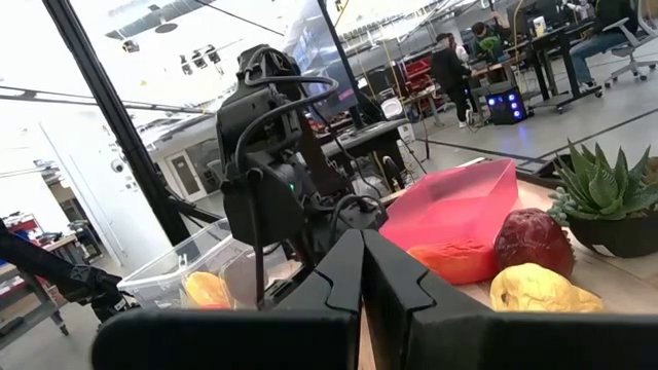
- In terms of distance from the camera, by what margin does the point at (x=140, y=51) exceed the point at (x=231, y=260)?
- 11.3 feet
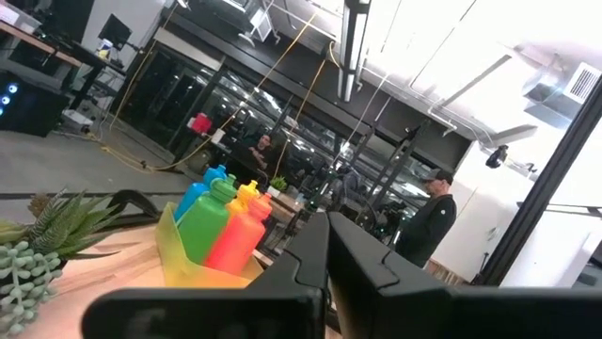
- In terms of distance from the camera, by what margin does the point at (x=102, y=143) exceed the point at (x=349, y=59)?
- 2.4 feet
